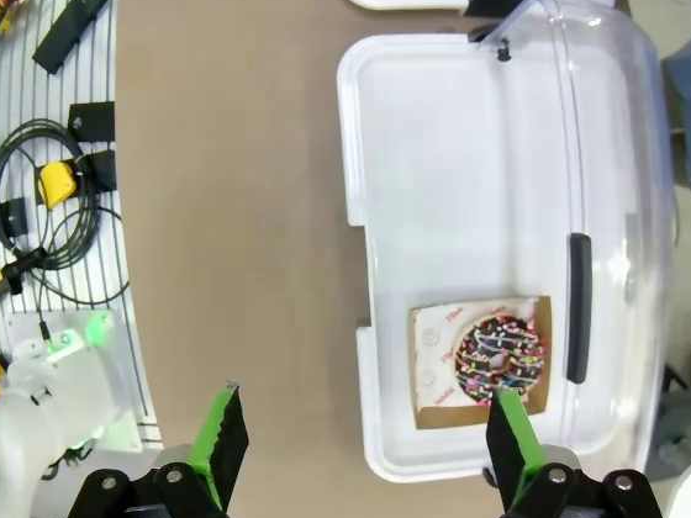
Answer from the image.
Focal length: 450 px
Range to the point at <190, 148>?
Roughly 42.5 centimeters from the viewpoint.

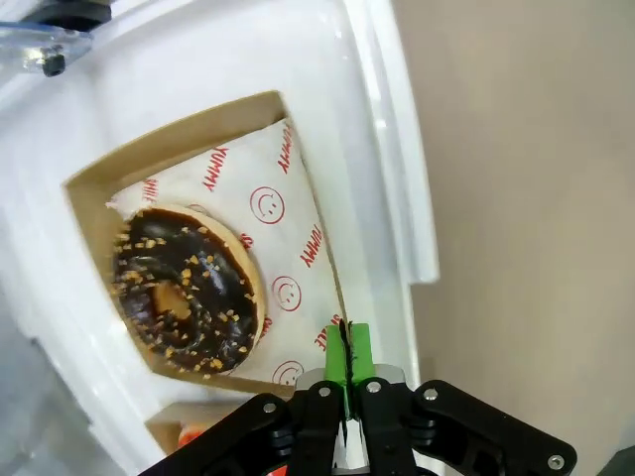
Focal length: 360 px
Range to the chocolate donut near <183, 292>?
Roughly 16.2 centimeters from the viewpoint.

